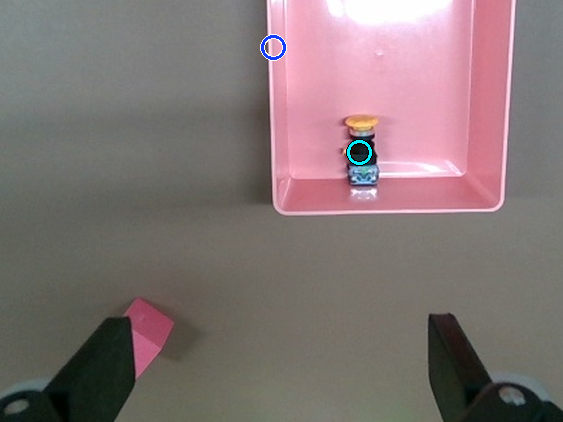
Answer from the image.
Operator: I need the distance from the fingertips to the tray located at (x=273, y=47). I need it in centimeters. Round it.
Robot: I estimate 38 centimeters.
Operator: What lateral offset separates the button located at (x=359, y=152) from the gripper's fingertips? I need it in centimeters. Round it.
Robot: 7 centimeters right, approximately.
